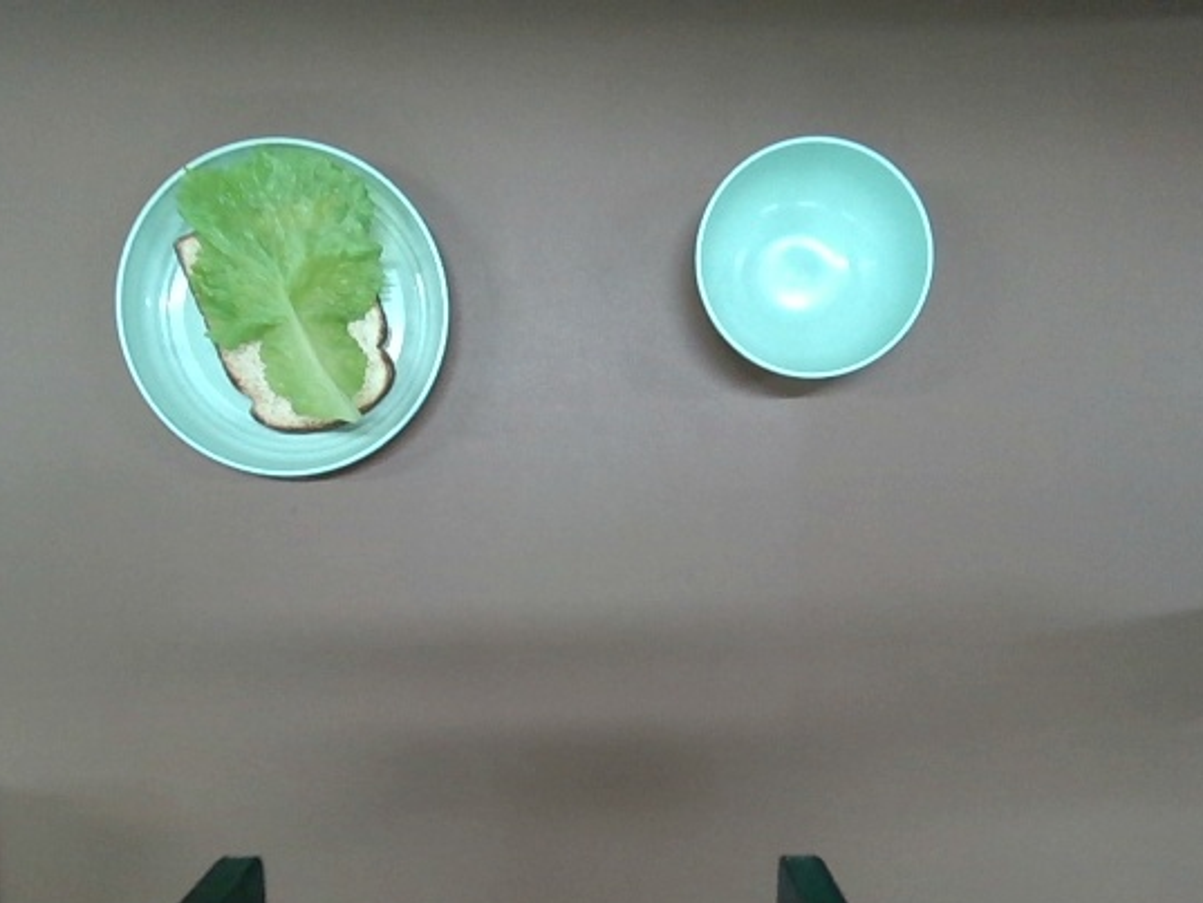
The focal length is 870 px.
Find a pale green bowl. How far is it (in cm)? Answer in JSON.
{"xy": [812, 240], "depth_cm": 53.0}
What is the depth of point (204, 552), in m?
0.56
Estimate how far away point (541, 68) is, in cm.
53.3
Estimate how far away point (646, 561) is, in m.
0.56
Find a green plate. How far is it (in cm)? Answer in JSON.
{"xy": [175, 368], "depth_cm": 53.4}
